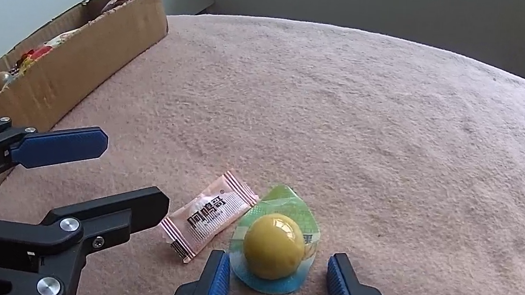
Between the cardboard box at pixel (x=59, y=80) and the pink blanket at pixel (x=474, y=195), the greater distance from the camera belongs to the cardboard box.
The pink blanket at pixel (x=474, y=195) and the cardboard box at pixel (x=59, y=80) are 12 inches apart.
A gripper closing on the yellow ball at pixel (x=275, y=239) needs an opening of about 1 inch.
